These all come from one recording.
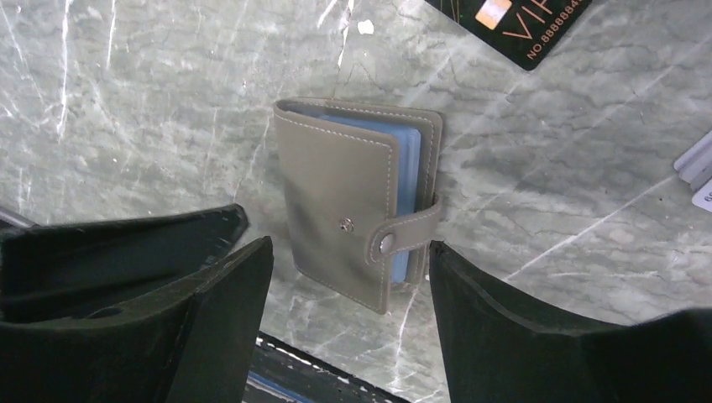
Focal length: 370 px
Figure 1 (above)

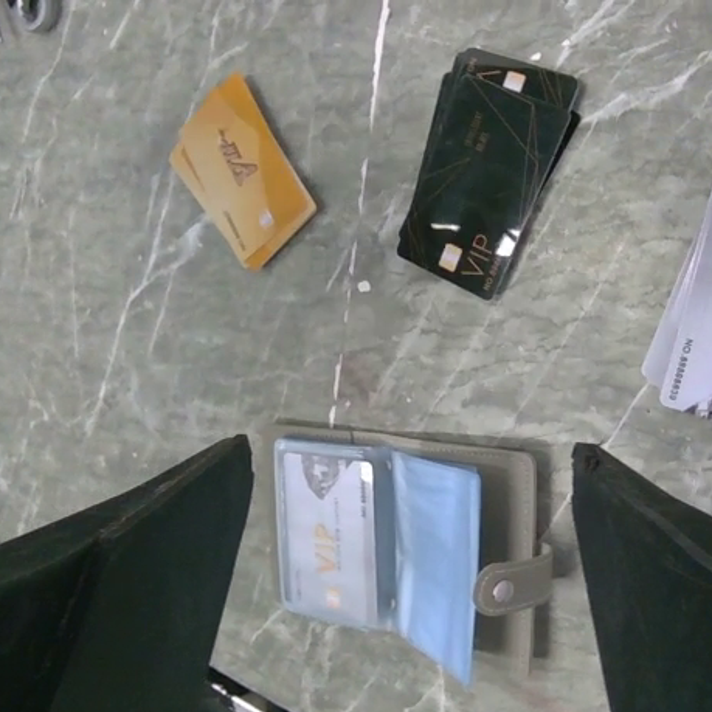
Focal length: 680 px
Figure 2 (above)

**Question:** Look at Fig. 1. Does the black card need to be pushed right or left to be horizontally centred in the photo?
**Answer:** Left.

